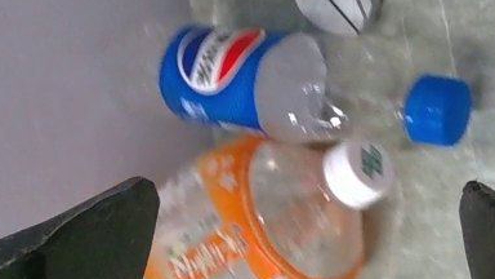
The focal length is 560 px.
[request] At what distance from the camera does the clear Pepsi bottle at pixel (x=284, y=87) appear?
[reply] 26.4cm.
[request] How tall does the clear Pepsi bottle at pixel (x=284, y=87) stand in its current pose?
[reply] 6.0cm.
